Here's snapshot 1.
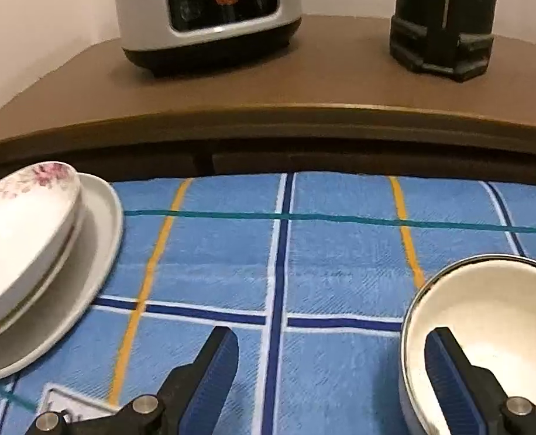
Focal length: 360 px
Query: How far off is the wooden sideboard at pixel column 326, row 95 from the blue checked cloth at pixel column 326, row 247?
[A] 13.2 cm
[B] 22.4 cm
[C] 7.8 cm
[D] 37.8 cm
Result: [A]
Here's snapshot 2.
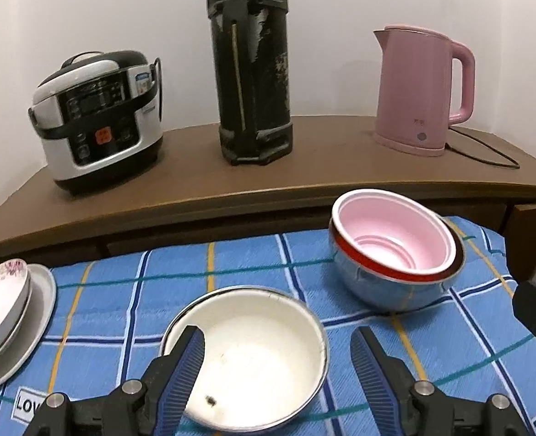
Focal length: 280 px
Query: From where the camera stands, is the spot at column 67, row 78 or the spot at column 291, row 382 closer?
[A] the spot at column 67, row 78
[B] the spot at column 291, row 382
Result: [B]
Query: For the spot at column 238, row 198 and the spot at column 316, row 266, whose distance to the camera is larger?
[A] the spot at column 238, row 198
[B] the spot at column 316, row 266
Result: [A]
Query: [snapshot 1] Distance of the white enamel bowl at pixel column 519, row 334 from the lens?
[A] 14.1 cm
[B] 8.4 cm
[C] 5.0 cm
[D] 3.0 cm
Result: [A]
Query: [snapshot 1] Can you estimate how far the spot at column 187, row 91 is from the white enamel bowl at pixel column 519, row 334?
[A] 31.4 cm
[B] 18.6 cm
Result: [A]
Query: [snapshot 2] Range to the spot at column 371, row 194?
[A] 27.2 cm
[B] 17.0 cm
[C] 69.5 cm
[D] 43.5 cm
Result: [A]
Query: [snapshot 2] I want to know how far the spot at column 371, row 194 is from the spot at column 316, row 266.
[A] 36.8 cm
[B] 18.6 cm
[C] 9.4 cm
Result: [C]
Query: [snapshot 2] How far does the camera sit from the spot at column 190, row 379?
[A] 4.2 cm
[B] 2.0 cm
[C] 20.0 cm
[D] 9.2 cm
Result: [D]
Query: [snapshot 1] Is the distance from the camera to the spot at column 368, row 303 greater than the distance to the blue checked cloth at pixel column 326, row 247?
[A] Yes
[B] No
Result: [B]
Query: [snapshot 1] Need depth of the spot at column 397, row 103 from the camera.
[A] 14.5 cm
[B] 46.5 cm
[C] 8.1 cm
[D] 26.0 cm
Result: [D]
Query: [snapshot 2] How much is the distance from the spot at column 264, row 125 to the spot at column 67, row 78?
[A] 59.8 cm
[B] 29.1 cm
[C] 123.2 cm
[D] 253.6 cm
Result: [B]
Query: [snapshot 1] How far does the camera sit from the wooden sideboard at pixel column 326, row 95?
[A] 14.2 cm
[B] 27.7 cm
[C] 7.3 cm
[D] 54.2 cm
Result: [B]
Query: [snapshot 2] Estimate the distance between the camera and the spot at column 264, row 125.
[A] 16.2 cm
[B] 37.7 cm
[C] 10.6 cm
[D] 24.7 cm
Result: [B]
